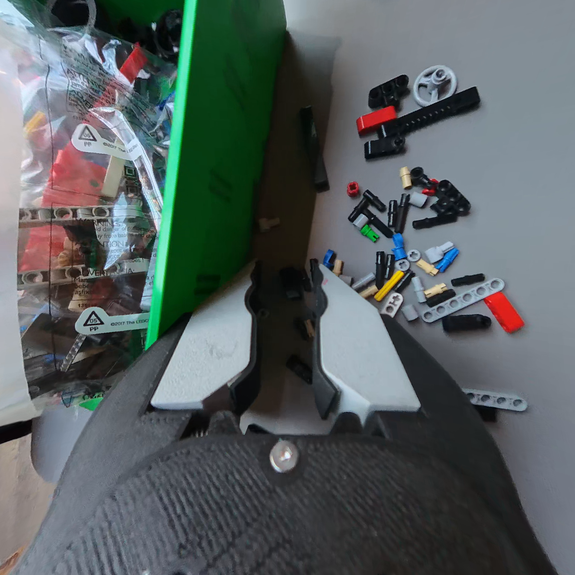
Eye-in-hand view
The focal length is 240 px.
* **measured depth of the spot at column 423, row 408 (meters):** 0.062
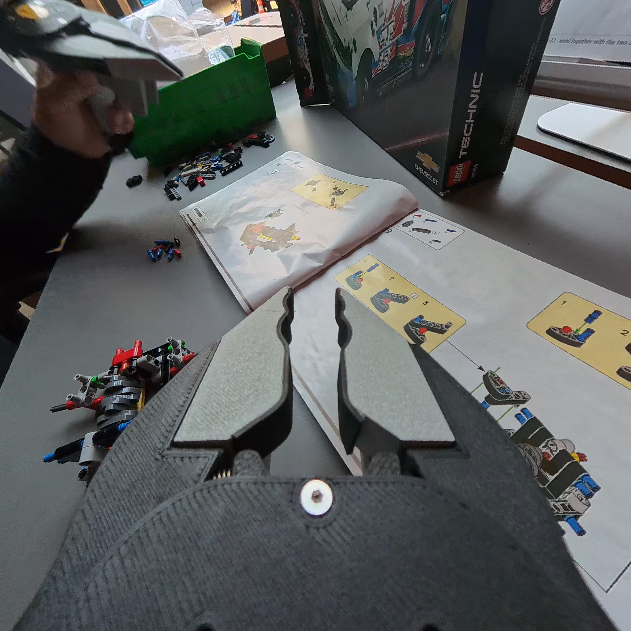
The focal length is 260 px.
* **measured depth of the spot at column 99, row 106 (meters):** 0.304
